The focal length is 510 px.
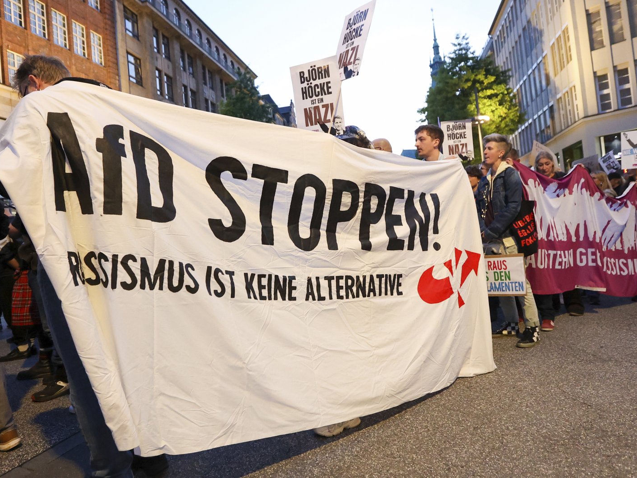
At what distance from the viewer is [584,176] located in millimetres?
6860

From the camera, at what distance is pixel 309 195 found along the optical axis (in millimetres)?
3140

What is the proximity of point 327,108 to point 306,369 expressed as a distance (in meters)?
5.19

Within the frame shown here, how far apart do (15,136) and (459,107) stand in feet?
117

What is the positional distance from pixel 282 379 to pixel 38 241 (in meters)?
1.38

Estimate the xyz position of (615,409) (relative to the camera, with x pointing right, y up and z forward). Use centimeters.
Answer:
(190, -109, 332)

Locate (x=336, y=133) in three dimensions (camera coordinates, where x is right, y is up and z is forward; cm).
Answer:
(28, 163, 785)

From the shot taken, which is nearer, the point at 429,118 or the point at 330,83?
the point at 330,83

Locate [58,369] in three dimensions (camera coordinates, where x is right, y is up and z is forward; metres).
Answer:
(-2.39, -1.19, 4.63)

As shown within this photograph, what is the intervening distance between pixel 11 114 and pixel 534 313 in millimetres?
4785

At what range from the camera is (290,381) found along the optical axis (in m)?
2.79

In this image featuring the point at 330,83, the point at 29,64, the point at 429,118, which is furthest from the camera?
the point at 429,118

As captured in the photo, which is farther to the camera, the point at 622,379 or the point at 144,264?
the point at 622,379

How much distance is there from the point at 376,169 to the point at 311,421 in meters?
1.73

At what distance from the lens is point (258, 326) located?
2.73 metres

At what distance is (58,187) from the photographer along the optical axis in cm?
222

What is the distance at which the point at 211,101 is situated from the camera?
153 ft

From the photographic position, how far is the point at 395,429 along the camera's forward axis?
3.24m

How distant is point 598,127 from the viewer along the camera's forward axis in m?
31.5

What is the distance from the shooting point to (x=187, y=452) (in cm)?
238

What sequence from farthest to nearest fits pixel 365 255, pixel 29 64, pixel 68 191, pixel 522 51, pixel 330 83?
pixel 522 51 > pixel 330 83 > pixel 365 255 > pixel 29 64 > pixel 68 191

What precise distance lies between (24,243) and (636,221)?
7.70 meters
